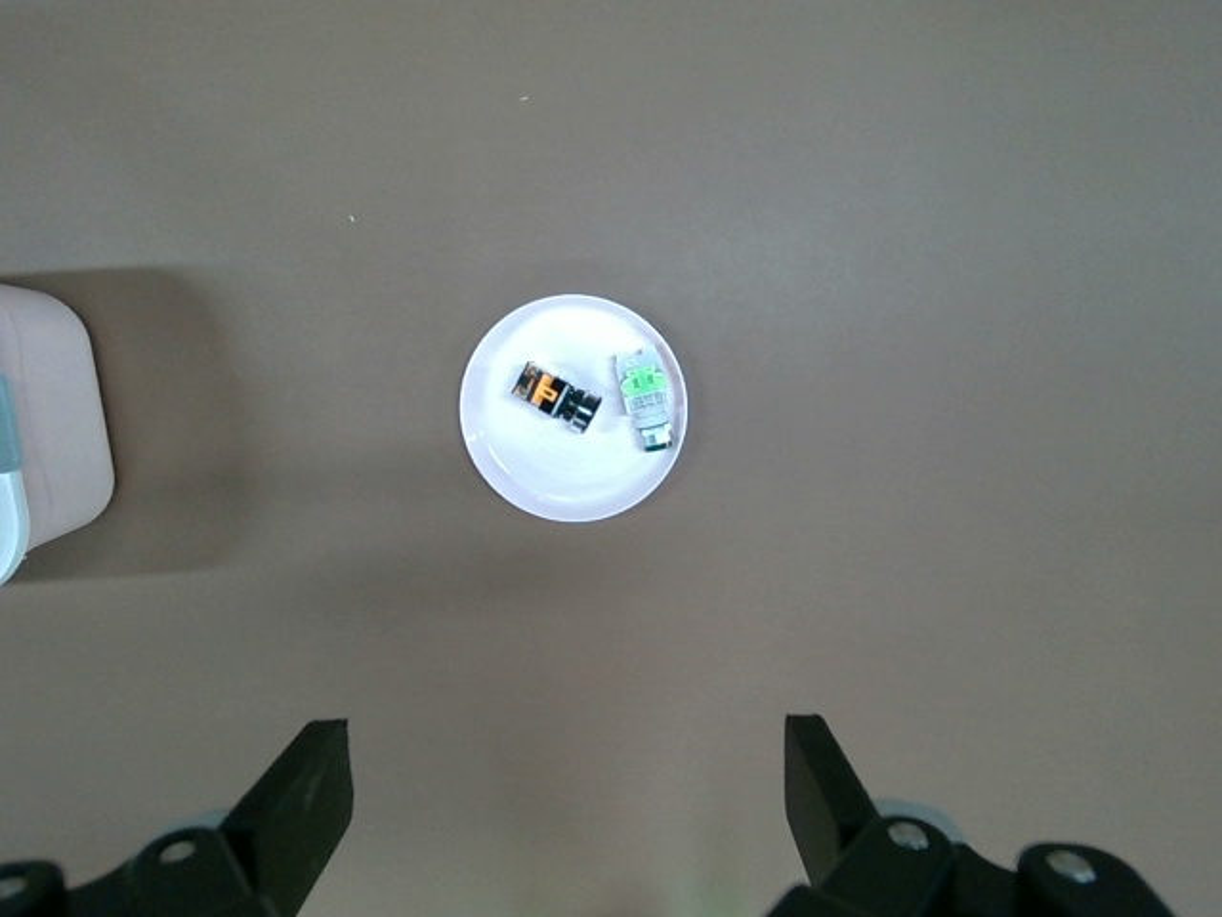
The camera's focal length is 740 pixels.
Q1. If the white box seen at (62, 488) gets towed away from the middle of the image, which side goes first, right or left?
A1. left

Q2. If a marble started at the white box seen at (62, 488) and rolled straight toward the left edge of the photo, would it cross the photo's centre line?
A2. no

